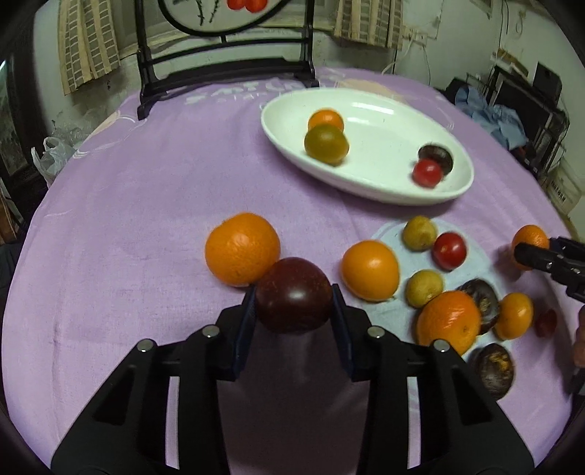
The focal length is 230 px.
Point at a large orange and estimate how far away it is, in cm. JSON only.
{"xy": [241, 249], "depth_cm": 11.2}
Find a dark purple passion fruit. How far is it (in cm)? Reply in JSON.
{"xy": [293, 294], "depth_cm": 9.7}
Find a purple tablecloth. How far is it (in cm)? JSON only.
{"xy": [128, 219], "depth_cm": 16.1}
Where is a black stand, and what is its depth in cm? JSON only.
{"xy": [227, 73], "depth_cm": 36.3}
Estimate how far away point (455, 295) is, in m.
0.103
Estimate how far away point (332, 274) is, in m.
0.146
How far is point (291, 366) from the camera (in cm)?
10.8
